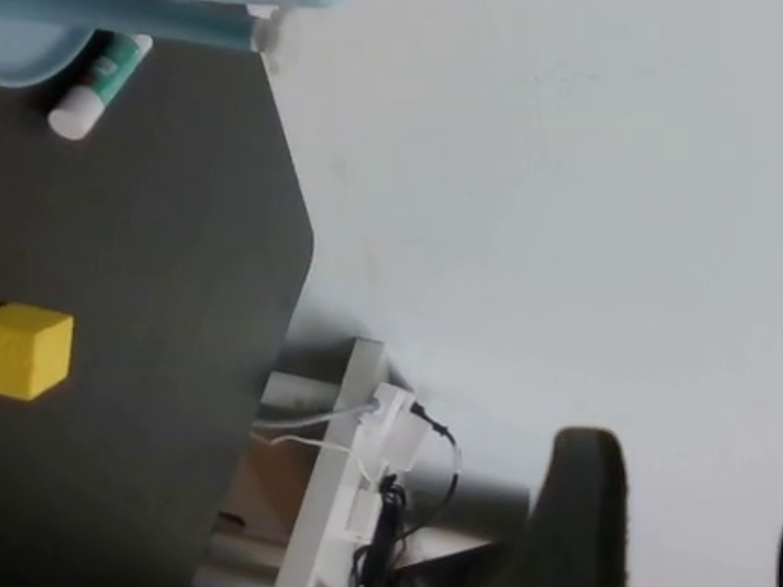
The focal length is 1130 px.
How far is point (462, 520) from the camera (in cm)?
133.7
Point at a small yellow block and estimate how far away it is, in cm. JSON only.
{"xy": [21, 344], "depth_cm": 52.0}
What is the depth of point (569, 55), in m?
0.771
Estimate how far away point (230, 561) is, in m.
1.139
